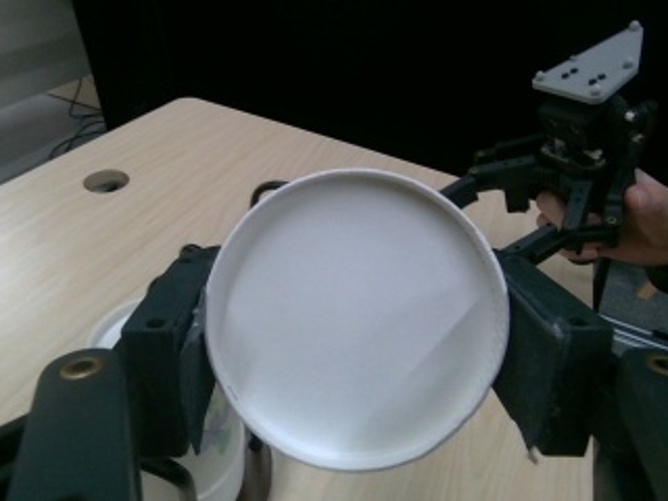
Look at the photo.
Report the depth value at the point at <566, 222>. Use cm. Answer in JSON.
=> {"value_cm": 29.8}
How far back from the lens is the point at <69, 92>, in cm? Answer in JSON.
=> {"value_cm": 171.4}
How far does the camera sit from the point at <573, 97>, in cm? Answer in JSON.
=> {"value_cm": 30.0}
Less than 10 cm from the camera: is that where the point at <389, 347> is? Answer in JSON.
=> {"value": true}
